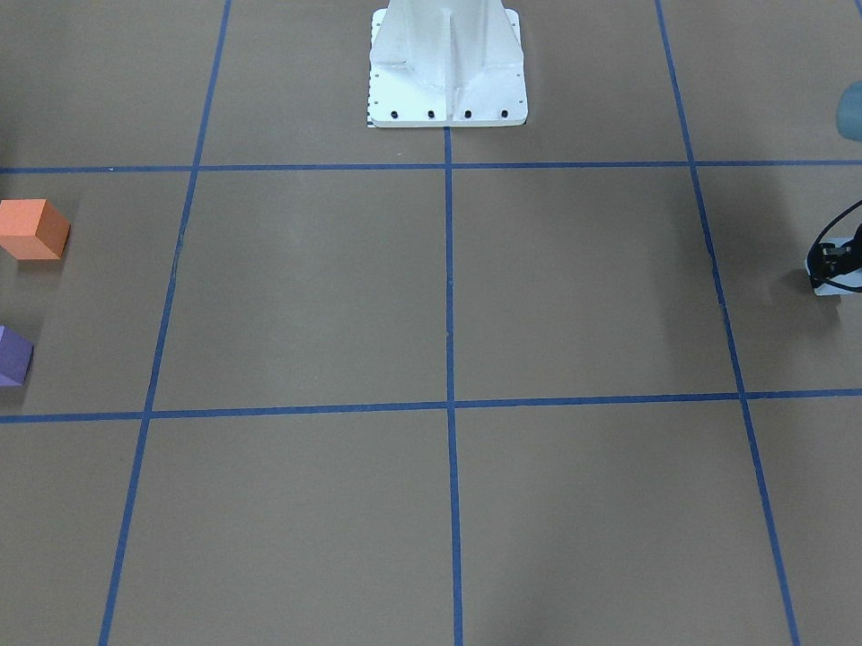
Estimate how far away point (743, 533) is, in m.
0.781
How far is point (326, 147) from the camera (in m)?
1.006
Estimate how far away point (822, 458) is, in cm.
82.6
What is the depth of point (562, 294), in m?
0.913
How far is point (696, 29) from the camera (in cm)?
115.2
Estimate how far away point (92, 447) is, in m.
0.788
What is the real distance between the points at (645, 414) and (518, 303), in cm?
23.6
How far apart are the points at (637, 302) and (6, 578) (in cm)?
87.0
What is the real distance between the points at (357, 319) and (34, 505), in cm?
45.0
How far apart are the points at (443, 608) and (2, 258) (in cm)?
78.8
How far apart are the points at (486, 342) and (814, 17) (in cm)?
93.6
